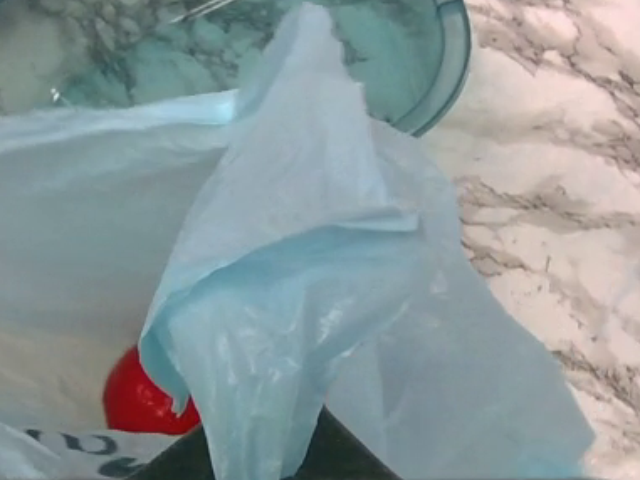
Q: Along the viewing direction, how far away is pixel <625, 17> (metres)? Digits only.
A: 0.479
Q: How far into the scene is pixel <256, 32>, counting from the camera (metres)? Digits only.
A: 0.542
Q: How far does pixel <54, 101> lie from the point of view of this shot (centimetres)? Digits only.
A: 56.6
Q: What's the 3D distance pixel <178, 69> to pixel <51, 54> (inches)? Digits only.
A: 5.0
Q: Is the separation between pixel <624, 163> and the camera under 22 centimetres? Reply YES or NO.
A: NO
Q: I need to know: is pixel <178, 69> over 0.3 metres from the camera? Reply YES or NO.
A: YES
